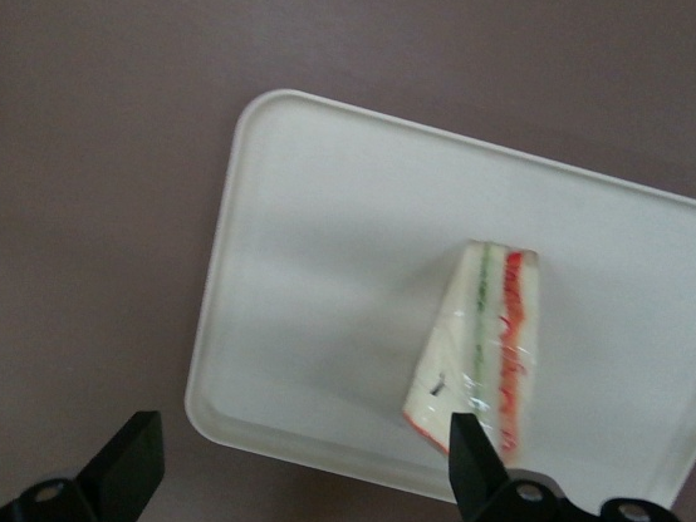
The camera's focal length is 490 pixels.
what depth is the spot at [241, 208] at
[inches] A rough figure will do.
13
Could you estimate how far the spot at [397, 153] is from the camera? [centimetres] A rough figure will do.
32
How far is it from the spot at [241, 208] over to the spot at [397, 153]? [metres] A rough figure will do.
0.11
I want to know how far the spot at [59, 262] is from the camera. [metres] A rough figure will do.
0.35
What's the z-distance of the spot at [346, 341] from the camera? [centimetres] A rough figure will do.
36
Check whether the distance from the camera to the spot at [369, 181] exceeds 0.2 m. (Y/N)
Y.
